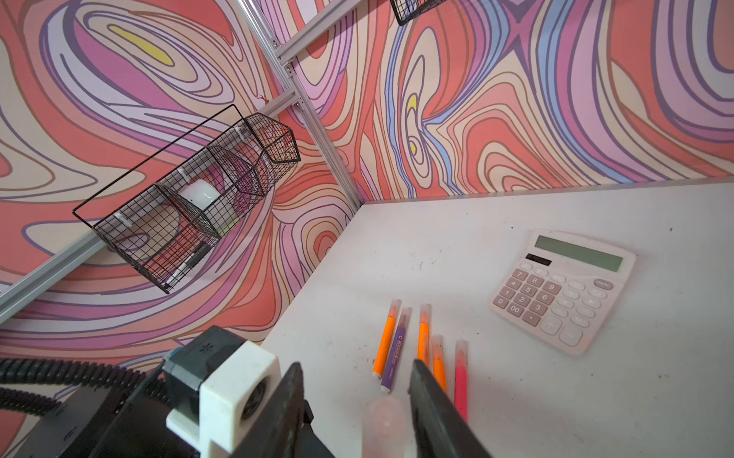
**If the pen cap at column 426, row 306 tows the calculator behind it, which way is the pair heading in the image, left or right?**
left

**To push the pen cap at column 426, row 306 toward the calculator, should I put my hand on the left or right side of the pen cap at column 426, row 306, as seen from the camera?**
left

